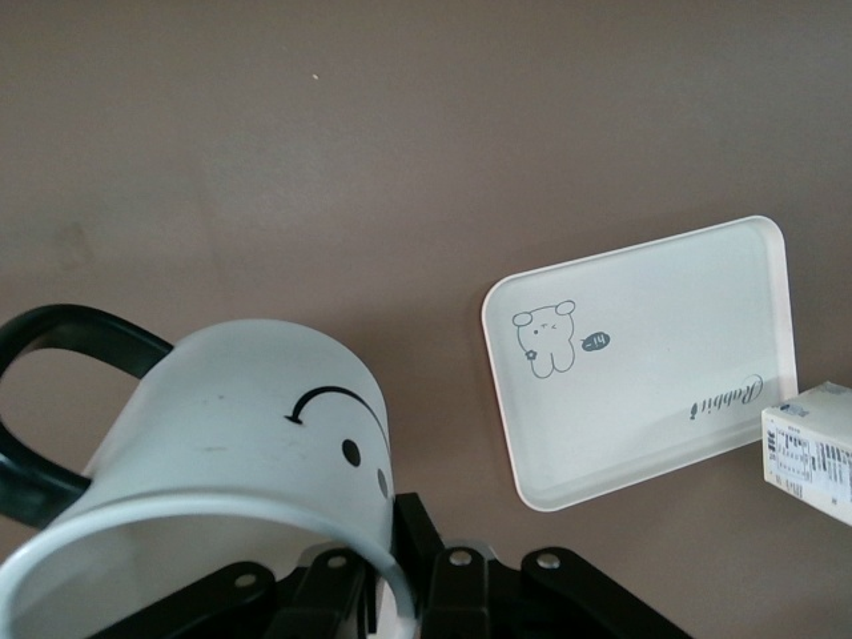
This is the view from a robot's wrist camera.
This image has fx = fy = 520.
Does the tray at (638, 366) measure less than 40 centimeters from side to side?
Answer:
yes
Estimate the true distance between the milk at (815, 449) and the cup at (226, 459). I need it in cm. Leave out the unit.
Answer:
49.4
